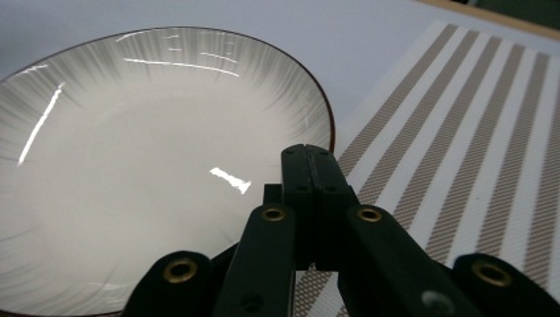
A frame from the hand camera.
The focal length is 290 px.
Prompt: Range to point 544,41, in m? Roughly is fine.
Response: about 0.30 m

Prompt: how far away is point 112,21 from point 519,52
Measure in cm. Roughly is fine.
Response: about 41 cm

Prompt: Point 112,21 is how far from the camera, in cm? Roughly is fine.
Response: about 29 cm

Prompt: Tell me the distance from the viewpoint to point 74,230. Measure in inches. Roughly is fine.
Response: about 6 in

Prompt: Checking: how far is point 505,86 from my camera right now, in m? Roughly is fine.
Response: about 0.25 m

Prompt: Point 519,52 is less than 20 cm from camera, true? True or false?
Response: false

